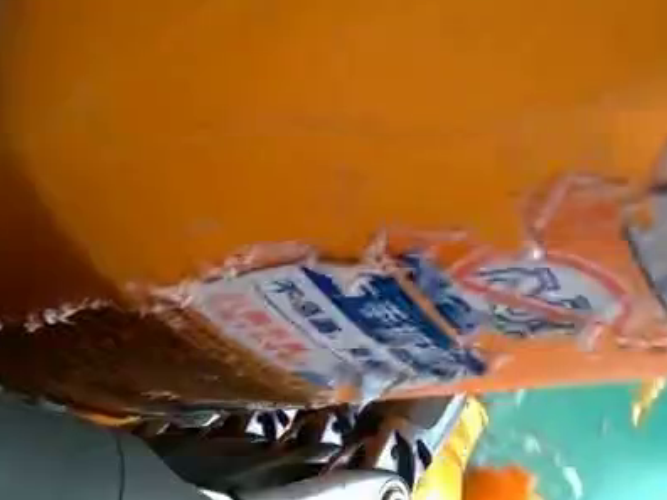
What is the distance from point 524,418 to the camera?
44.9cm

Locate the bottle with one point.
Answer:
(475, 93)

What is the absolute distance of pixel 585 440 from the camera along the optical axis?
501 mm

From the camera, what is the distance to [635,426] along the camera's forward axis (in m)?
0.547

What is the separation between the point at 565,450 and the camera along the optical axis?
48.6 cm

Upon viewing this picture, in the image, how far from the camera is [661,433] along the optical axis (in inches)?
22.78
